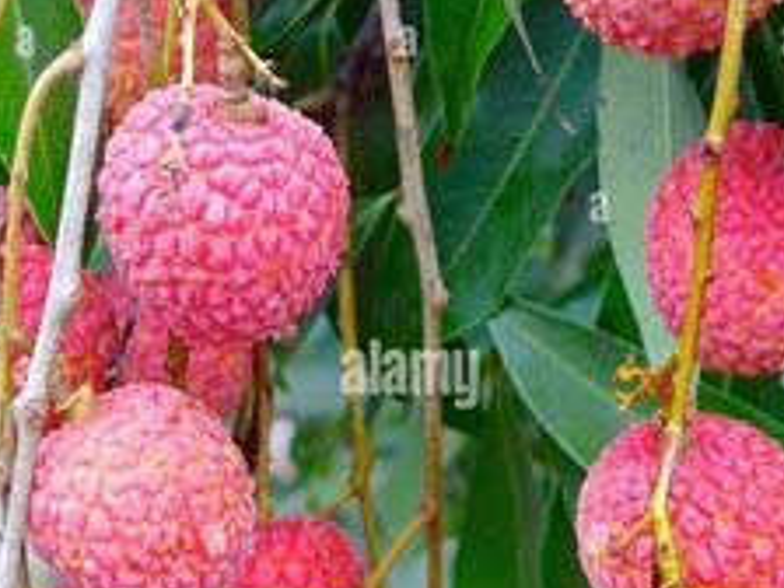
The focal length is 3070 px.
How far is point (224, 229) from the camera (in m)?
0.409
